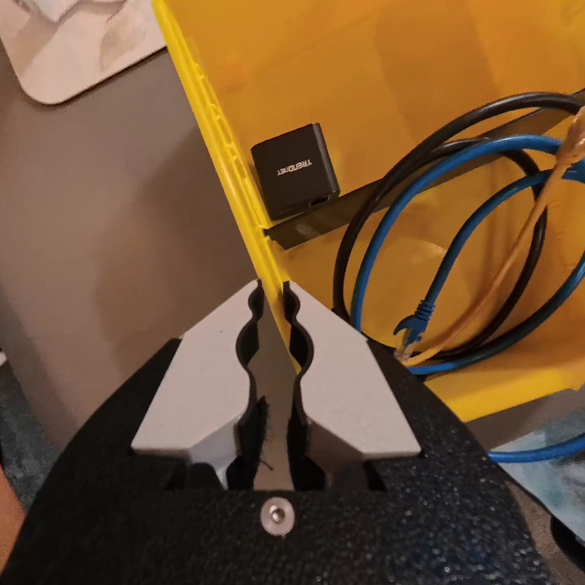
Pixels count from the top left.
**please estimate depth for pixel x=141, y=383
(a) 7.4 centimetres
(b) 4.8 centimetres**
a

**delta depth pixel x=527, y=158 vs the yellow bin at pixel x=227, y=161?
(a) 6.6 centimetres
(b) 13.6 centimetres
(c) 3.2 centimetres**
c

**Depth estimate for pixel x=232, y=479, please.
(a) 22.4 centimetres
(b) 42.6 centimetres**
a

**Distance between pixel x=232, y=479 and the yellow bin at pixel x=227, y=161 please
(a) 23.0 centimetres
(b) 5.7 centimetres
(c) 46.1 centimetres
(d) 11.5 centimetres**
a

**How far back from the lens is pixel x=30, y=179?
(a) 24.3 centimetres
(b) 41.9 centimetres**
a

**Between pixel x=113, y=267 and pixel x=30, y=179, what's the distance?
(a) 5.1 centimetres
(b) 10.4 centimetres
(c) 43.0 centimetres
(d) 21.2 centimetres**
b

